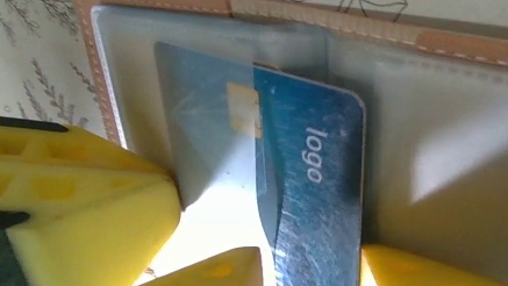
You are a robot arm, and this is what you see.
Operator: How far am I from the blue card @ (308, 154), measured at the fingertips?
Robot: approx. 0.025 m
